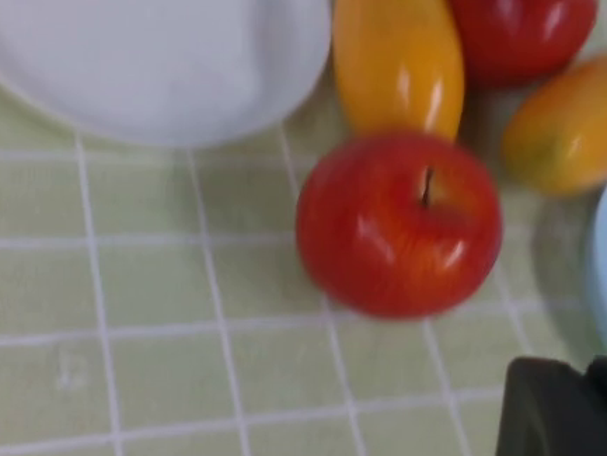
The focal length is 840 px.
> What's the camera's distance to point column 473, row 220 in cm?
32.2
> Quick check: how far is point column 262, row 69 from point column 241, row 171 in cm?
5.8
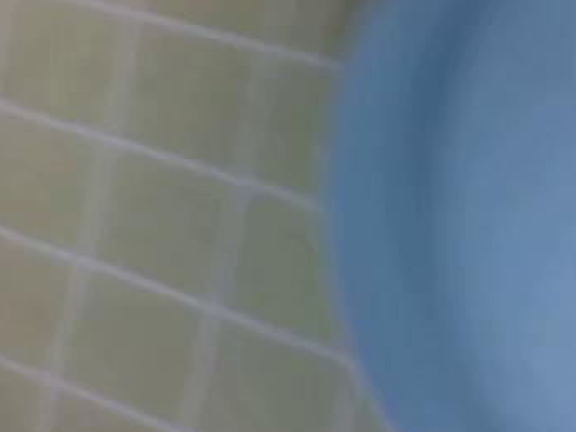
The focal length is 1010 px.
> What's the camera's distance to point column 498, row 47 in cm?
27.4
> Quick check: how far is point column 144, row 257 from point column 355, row 22 in cm?
10.4
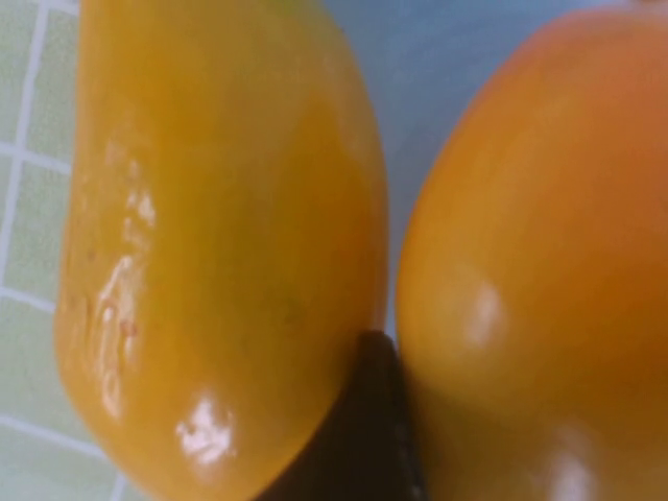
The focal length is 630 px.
> What's the camera's distance to point column 541, row 213 in cm?
8.2
> Quick check: how far is point column 454, row 99 from point column 374, row 444 in cm?
10.0
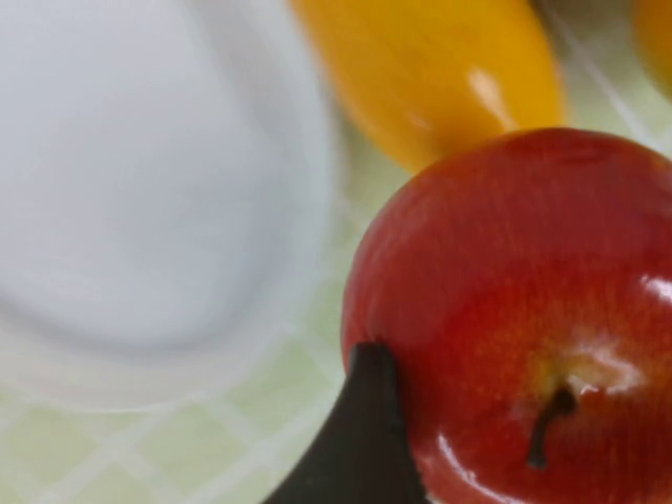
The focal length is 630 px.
> What's the camera's distance to point column 420, row 104 in cm?
18.3
> Quick check: how far is point column 230, row 33 from point column 399, row 81 in cm?
7.9
